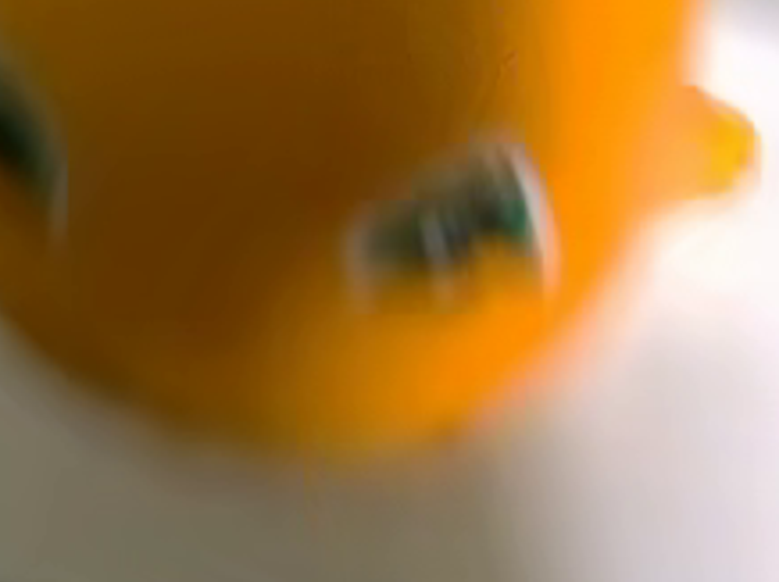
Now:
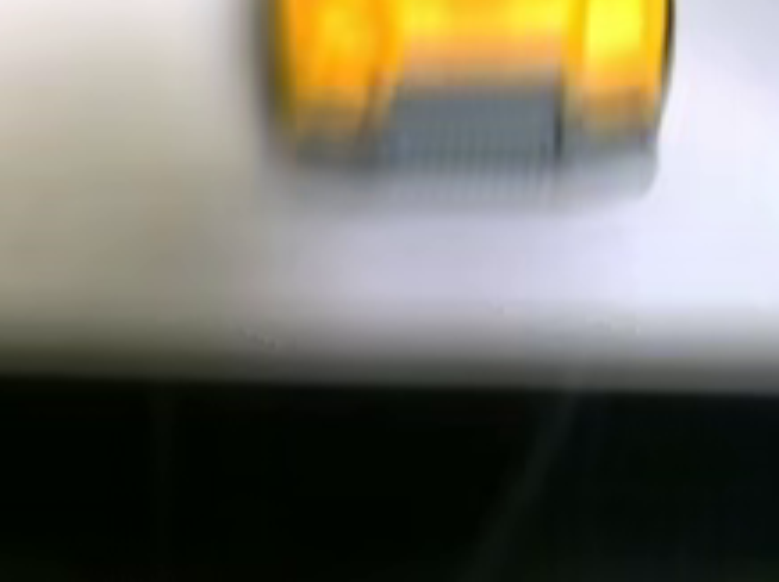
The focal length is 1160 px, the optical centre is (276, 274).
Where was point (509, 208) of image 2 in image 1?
out of view
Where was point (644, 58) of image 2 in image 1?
out of view
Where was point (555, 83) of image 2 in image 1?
out of view
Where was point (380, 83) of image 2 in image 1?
out of view
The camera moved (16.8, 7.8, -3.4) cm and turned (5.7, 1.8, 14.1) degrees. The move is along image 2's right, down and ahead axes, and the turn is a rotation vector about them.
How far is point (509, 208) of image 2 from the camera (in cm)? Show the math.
Same point in image 1: out of view, so can't triangulate
Estimated depth ~ 18.9 cm
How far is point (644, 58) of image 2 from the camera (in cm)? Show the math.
Same point in image 1: out of view, so can't triangulate
Estimated depth ~ 15.9 cm
